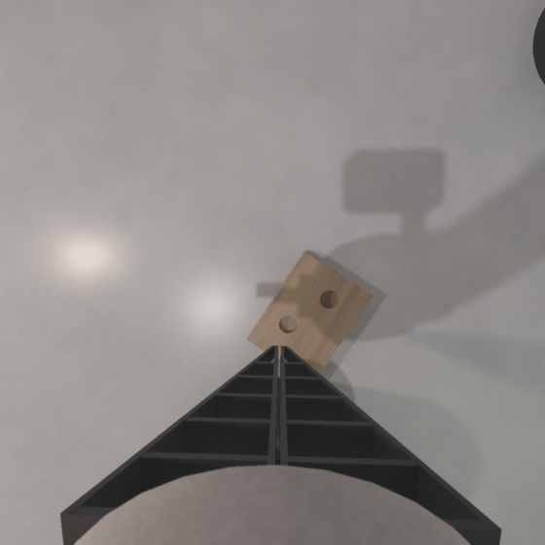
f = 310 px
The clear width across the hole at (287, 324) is 0.012 metres.
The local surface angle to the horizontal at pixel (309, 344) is 0°.
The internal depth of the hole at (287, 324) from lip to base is 0.006 metres.
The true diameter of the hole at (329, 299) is 0.013 metres.
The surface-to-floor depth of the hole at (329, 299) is 0.007 metres.
